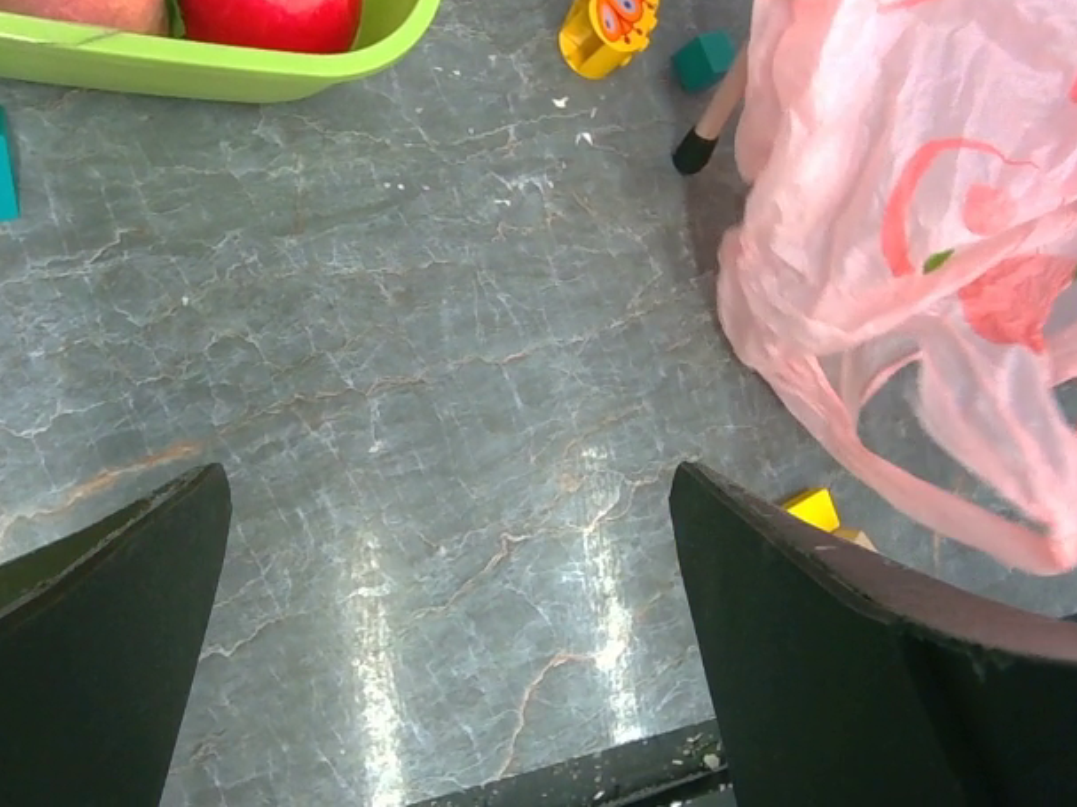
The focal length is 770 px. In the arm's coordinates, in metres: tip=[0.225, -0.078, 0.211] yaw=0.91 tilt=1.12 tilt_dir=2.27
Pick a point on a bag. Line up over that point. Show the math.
Bag: at (966, 141)
Where the gripper would land: (264, 512)
Error right in the image: about 0.291 m
Error up in the image: about 0.169 m
Image right, in the arm's axes = (cos(yaw), sin(yaw)) = (cos(0.91), sin(0.91)) = (0.614, 0.790)
Image up, in the arm's axes = (-sin(yaw), cos(yaw)) = (-0.790, 0.614)
Move = error right * image right + error up * image up = 0.291 * (0.614, 0.790) + 0.169 * (-0.790, 0.614) = (0.045, 0.334) m
Goal = tip + move = (0.225, -0.078) + (0.045, 0.334) = (0.270, 0.256) m
Distance to move = sqrt(0.045^2 + 0.334^2) = 0.337 m
Lined up before the move (within 0.02 m)? 0.337 >= 0.02, so no
